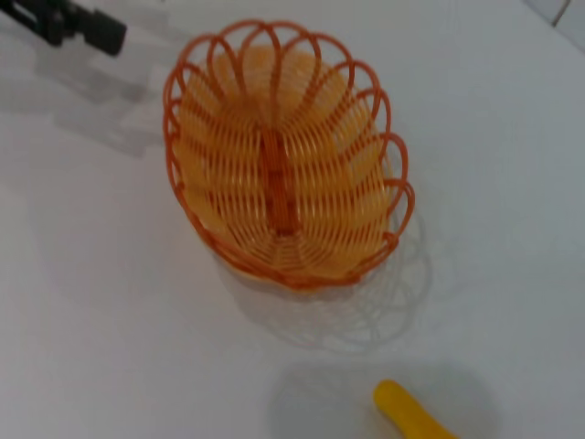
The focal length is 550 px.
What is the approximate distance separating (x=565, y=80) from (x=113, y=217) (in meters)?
0.34

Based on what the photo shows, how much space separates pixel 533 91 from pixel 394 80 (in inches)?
4.07

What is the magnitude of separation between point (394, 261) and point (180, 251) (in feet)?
0.38

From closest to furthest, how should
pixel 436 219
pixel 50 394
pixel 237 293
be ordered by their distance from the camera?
pixel 50 394 < pixel 237 293 < pixel 436 219

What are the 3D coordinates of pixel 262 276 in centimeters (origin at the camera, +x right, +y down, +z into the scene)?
(-1.6, 2.5, 24.5)

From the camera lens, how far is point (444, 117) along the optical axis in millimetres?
375

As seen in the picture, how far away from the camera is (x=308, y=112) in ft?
1.13

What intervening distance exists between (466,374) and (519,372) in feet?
0.09

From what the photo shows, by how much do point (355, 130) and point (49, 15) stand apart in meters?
0.17

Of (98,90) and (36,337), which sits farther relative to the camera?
(98,90)

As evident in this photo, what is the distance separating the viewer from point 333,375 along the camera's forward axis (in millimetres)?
261

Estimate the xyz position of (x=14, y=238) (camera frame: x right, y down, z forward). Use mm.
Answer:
(-142, 9, 280)

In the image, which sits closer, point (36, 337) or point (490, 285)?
point (36, 337)

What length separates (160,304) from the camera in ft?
0.88

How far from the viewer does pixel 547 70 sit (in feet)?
1.38

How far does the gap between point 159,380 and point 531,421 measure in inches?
6.82

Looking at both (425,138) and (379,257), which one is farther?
(425,138)

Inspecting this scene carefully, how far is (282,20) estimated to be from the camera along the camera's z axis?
15.97 inches

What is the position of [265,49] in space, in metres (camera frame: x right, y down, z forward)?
(-0.020, -0.103, 0.336)

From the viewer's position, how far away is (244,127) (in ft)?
1.09

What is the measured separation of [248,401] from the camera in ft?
0.81

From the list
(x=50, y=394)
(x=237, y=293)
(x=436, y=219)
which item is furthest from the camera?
(x=436, y=219)

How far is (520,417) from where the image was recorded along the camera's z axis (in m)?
0.26
